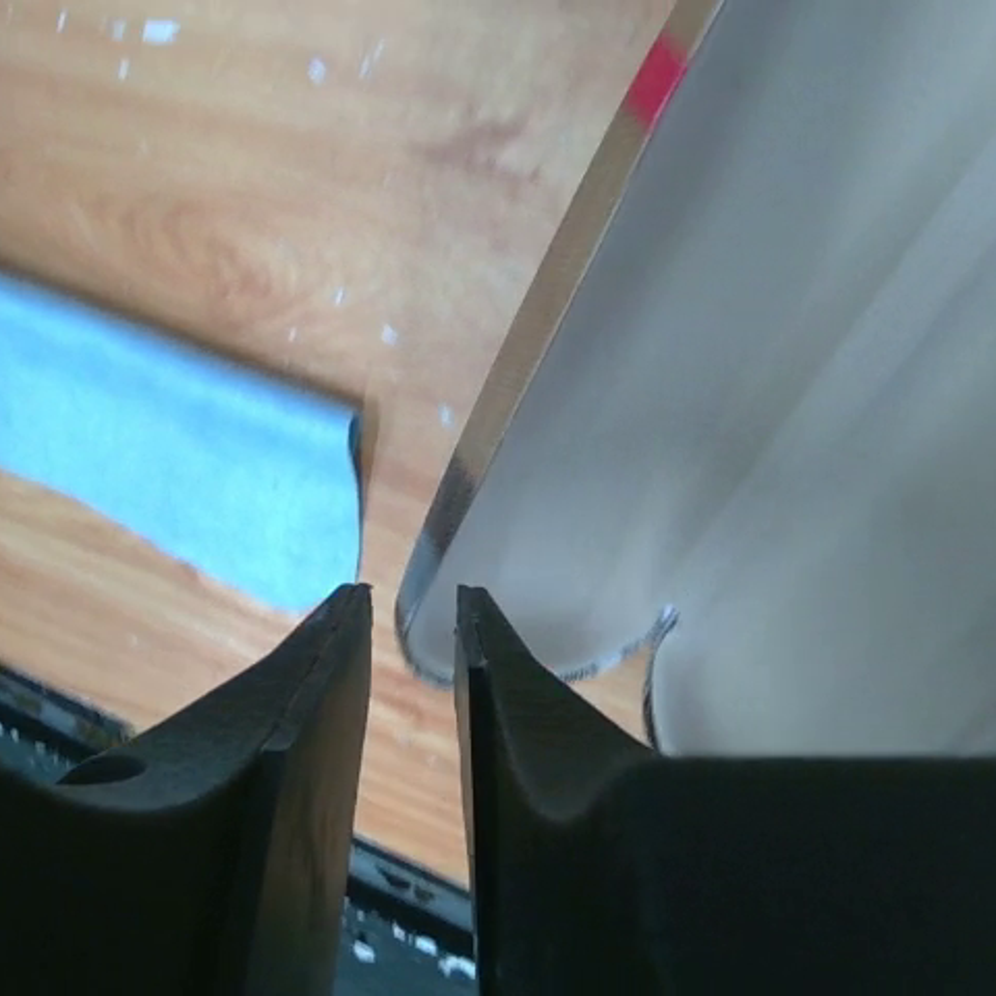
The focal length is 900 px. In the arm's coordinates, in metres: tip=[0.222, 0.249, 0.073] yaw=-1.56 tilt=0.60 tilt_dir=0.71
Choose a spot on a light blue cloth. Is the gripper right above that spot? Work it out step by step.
Light blue cloth: pixel (194, 447)
Going straight down, the gripper lands at: (435, 581)
Error right in the picture ≈ -0.088 m
Error up in the picture ≈ -0.004 m
Picture right, in the arm's axes = (cos(yaw), sin(yaw)) = (cos(-1.56), sin(-1.56)) = (0.011, -1.000)
Picture up, in the arm's axes = (-sin(yaw), cos(yaw)) = (1.000, 0.011)
Move = error right × picture right + error up × picture up = -0.088 × (0.011, -1.000) + (-0.004) × (1.000, 0.011) = (-0.005, 0.088) m
Goal = tip + move = (0.222, 0.249) + (-0.005, 0.088) = (0.217, 0.337) m
Distance to move = √((-0.005)² + 0.088²) = 0.088 m
Lined up (within 0.02 m)? 0.088 ≥ 0.02, so no
